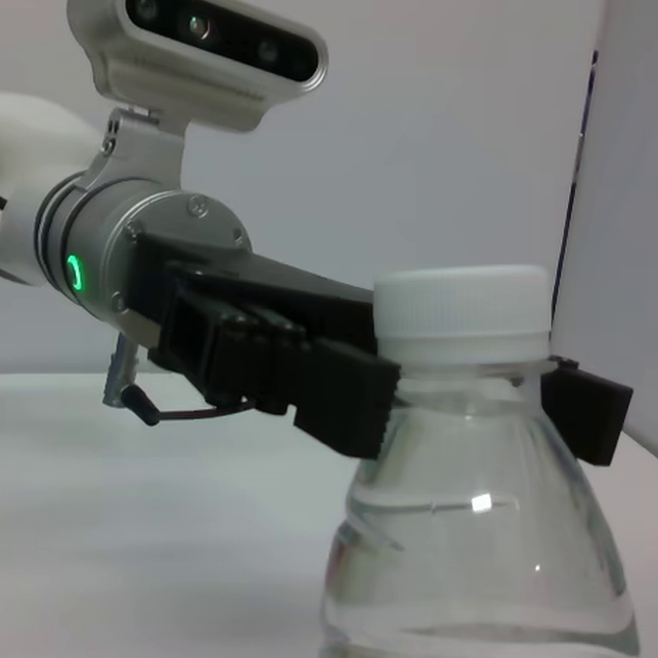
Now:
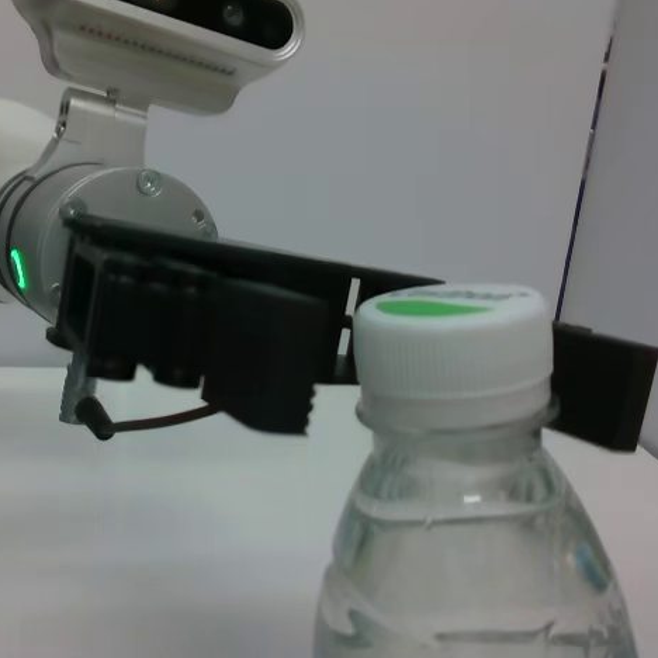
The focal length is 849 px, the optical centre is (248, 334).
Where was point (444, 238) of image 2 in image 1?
[442, 238]
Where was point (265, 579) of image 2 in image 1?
[279, 562]
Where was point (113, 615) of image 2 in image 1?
[138, 595]
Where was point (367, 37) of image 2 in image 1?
[365, 46]
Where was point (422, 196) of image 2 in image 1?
[420, 197]
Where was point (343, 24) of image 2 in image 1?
[342, 35]
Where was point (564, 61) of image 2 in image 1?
[554, 66]
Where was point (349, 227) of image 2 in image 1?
[350, 228]
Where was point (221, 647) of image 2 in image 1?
[240, 623]
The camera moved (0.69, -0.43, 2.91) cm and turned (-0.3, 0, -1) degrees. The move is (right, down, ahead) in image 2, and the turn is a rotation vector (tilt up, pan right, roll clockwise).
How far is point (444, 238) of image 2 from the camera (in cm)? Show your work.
Match in image 1: (442, 238)
Lens distortion: small
With the camera's turn undone = (442, 238) rotated by (0.3, 0, 1) degrees = (444, 237)
Shift in y = 237 − 238 = -1 px, too small to triangulate
Depth ≈ 75.5 cm
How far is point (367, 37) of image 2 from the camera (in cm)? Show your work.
Match in image 1: (365, 46)
Lens distortion: small
With the camera's turn undone = (365, 46) rotated by (0.3, 0, 1) degrees = (370, 43)
Shift in y = 43 − 37 = 6 px, too small to triangulate
Depth ≈ 68.6 cm
